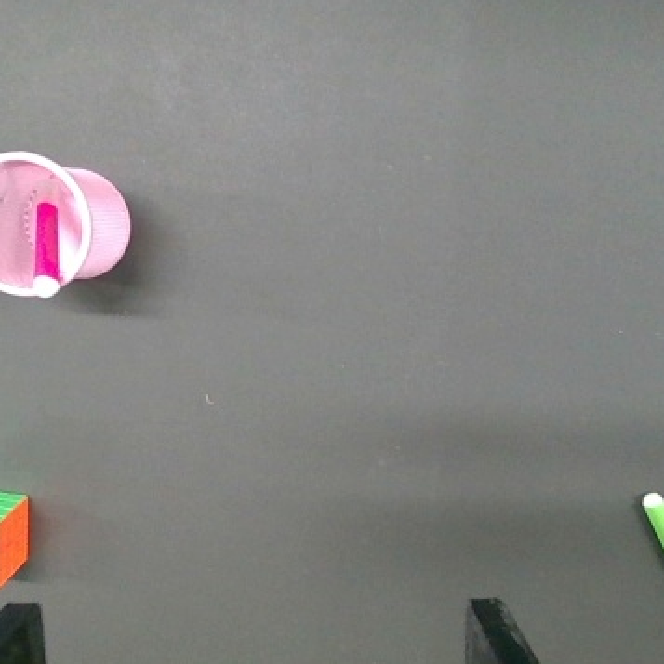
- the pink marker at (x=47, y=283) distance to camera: 45.5 cm
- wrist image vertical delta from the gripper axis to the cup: up 16.2 cm
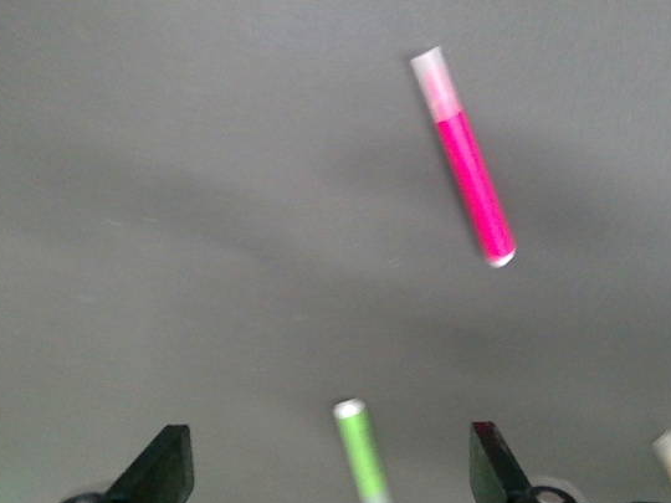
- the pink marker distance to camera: 27.5 cm
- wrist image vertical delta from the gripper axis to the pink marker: up 12.2 cm
